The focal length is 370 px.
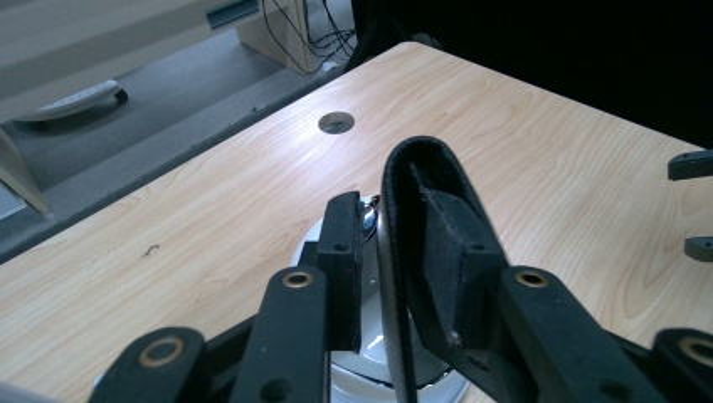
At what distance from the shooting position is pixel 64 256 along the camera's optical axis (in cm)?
37.6

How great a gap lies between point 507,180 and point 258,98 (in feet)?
4.57

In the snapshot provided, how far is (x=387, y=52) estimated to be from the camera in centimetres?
61.2

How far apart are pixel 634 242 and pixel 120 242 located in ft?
1.69

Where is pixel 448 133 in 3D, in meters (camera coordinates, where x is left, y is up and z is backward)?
(-0.116, 0.087, -0.466)

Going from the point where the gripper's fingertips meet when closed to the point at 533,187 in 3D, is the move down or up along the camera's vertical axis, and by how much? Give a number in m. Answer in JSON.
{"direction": "up", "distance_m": 0.023}

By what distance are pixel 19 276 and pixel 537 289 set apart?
0.48 m

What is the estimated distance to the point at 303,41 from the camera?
1.58 meters

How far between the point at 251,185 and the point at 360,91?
0.740 ft

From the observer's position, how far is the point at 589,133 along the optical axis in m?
0.45

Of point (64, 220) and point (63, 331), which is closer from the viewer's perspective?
point (63, 331)

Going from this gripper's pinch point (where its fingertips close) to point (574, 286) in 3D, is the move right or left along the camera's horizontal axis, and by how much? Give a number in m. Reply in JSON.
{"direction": "right", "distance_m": 0.182}

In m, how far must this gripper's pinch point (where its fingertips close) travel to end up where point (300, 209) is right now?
0.29

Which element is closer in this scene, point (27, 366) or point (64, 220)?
point (27, 366)

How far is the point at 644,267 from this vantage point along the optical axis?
1.070 ft

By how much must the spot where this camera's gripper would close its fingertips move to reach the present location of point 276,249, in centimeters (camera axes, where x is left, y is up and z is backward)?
(9.0, -4.0, -25.2)

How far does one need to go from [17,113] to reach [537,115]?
1.36 metres

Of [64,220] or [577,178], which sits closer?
[577,178]

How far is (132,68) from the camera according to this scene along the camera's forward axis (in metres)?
1.19

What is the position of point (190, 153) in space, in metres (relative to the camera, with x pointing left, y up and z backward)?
(0.627, 0.182, -1.374)

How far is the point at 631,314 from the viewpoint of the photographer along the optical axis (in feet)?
0.98

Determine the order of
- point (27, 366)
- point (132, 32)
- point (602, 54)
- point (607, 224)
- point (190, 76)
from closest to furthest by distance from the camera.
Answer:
1. point (27, 366)
2. point (607, 224)
3. point (602, 54)
4. point (132, 32)
5. point (190, 76)

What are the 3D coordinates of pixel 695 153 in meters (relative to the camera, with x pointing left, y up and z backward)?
(-0.263, 0.037, -0.282)

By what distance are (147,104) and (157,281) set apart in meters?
1.55

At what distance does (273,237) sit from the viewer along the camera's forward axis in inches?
14.78

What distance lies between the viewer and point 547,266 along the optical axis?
33.4 cm

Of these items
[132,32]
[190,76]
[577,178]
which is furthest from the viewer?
[190,76]
